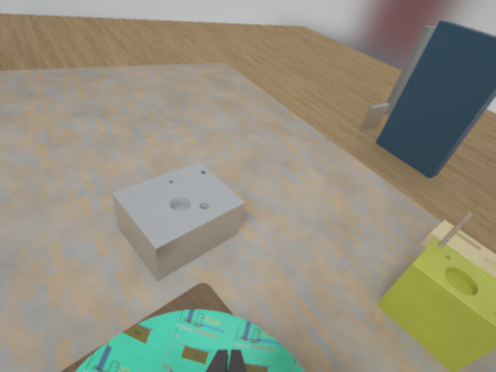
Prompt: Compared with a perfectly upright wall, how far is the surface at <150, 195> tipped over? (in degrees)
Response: 90°.

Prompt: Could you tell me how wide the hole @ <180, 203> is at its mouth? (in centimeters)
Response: 2.2 centimetres.

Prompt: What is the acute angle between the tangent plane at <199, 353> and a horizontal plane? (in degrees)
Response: 0°.

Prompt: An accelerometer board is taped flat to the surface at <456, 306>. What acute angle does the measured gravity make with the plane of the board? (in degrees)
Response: 0°.

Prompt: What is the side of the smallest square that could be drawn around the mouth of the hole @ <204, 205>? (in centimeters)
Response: 1.1 centimetres.

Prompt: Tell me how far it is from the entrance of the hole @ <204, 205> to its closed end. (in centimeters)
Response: 0.7 centimetres.

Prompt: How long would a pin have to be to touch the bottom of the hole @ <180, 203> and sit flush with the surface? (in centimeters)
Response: 0.8 centimetres.

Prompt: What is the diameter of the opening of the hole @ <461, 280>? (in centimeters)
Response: 2.9 centimetres.

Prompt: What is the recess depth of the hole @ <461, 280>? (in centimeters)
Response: 0.7 centimetres.

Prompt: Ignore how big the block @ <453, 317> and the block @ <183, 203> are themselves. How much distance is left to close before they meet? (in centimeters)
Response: 17.6 centimetres.

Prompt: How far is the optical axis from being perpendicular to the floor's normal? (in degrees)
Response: 39°.

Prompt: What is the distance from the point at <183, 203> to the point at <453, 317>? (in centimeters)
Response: 28.3 centimetres.

